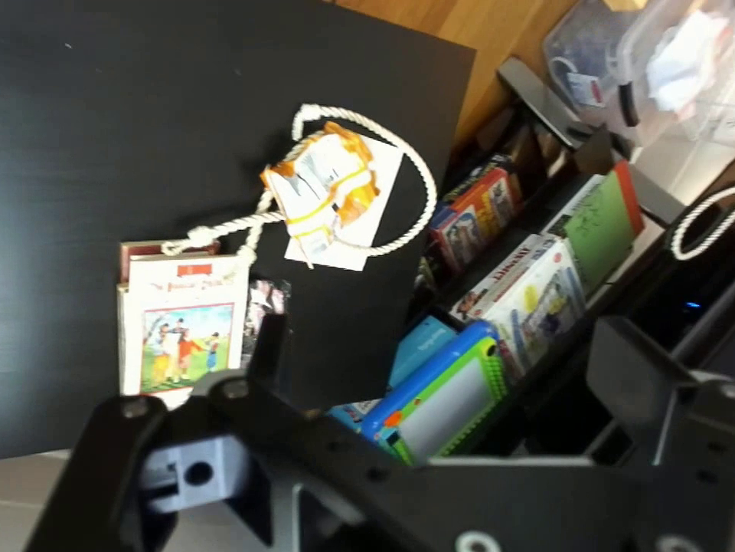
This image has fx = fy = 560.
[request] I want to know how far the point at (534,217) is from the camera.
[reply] The distance from the camera to the point at (534,217) is 51.3 in.
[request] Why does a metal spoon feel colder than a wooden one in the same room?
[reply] Metal conducts heat away from your hand faster than wood does.
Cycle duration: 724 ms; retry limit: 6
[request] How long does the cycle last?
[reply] The cycle lasts 724 ms.
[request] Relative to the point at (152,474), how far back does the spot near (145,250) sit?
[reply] Measured from the camera, the spot near (145,250) sits behind the point at (152,474) by 20.1 in.
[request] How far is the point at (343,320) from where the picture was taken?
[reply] The depth of the point at (343,320) is 32.3 in.
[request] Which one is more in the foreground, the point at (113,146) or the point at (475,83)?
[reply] In the comparison between the point at (113,146) and the point at (475,83), the closer to the camera is the point at (113,146).
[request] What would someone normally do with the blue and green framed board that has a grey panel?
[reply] Draw or write on it
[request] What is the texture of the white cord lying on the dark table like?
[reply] It has a twisted, rope-like texture.
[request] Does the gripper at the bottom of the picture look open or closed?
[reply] It looks open
